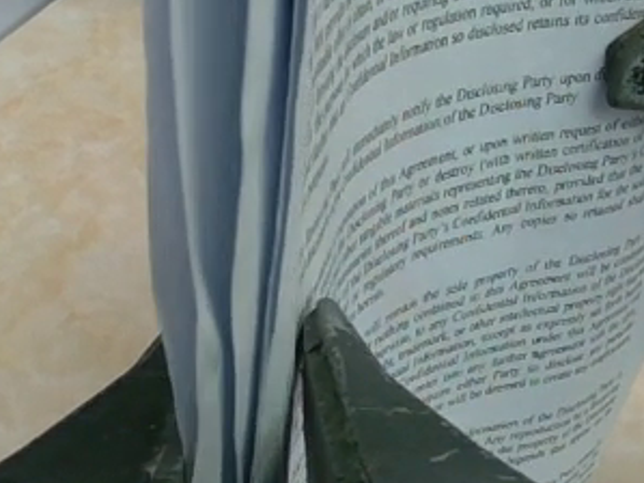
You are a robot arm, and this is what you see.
Question: Give me the range from the camera to the sheets seen at <451, 91>.
Answer: roughly 18.1 centimeters

Question: What's the z-distance of pixel <48, 352> from the camera?
Answer: roughly 37.0 centimeters

Question: From the sheets seen at <451, 91>, how far is pixel <304, 419>?
Answer: roughly 8.7 centimeters

Question: Figure out whether pixel <304, 419> or pixel <505, 330> is nearer the camera.
Answer: pixel <304, 419>

Question: How far back from pixel <406, 208> is pixel <608, 182> along the optical axis?
Answer: roughly 3.3 centimeters

